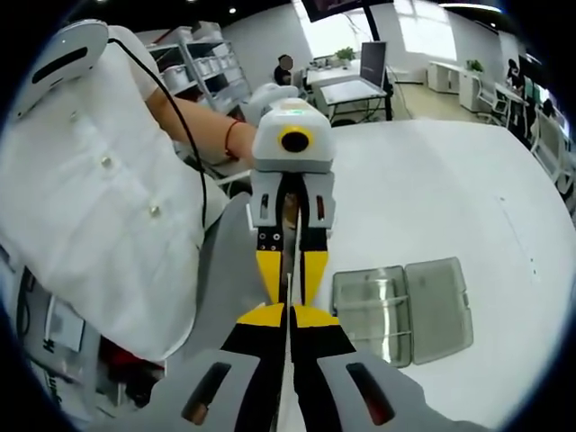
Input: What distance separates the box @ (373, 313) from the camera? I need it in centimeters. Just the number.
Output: 26.2
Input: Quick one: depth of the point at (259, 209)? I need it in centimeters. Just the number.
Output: 17.1
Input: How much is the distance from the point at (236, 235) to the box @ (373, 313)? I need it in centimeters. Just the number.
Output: 26.4
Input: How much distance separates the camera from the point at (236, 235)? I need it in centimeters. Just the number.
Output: 30.9
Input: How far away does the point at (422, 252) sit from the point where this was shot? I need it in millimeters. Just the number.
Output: 294
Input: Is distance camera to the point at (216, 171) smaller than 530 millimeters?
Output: No
